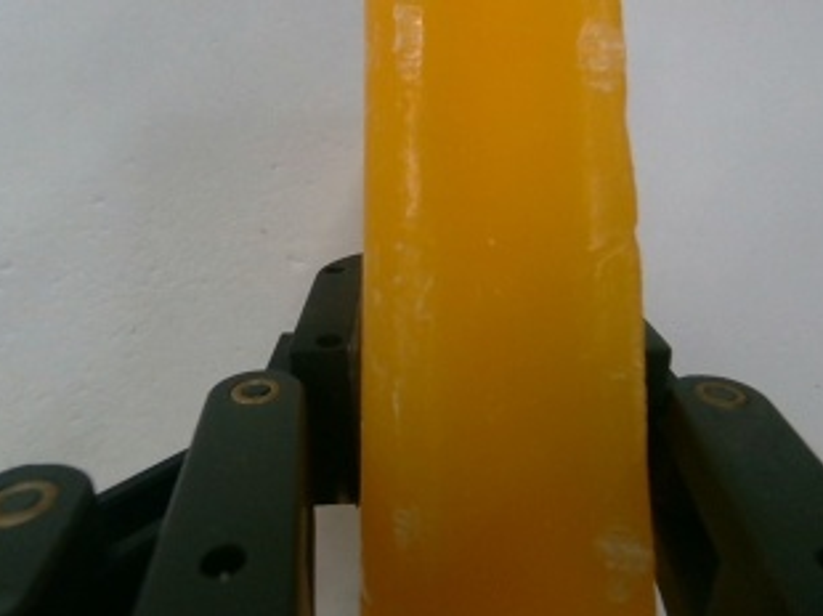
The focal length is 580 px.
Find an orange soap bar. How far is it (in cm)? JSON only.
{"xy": [508, 516], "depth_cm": 6.8}
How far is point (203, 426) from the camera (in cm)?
7.0
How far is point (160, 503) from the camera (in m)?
0.071
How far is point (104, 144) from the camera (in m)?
0.127
